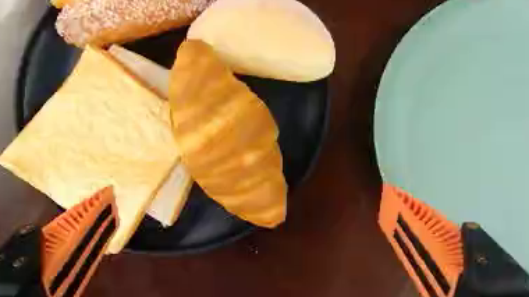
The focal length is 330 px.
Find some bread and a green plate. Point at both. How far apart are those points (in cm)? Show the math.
Bread: pixel (270, 35), depth ≈ 23.7 cm
Green plate: pixel (528, 117), depth ≈ 27.6 cm
Gap in the image plane ≈ 22.7 cm
Depth gap = 27.6 - 23.7 = 3.9 cm
Distance = sqrt(gap in the image plane^2 + depth gap^2) = sqrt(22.7^2 + 3.9^2) = 23.0 cm
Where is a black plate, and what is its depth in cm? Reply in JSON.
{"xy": [298, 105], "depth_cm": 27.9}
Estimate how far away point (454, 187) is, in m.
0.268
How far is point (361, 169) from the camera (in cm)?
27.9
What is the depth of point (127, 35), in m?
0.267
